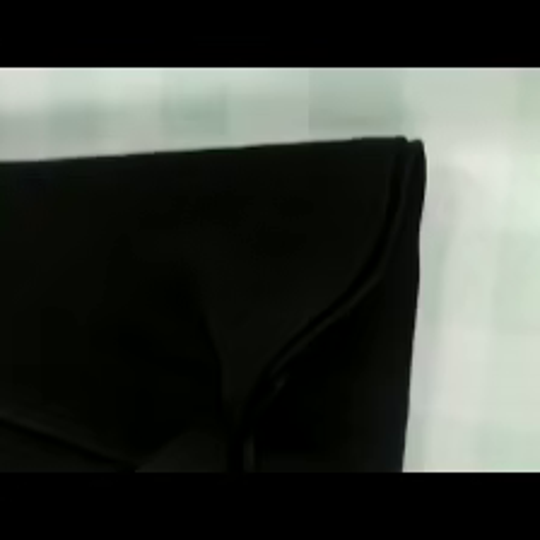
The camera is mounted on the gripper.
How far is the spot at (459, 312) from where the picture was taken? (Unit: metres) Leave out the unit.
0.217

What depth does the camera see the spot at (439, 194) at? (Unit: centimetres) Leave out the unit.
21.2

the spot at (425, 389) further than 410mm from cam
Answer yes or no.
No.

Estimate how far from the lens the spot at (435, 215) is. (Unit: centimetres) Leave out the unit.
21.3

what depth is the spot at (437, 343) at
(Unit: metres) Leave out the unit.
0.223

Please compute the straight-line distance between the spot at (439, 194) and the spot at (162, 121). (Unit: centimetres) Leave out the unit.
12.9

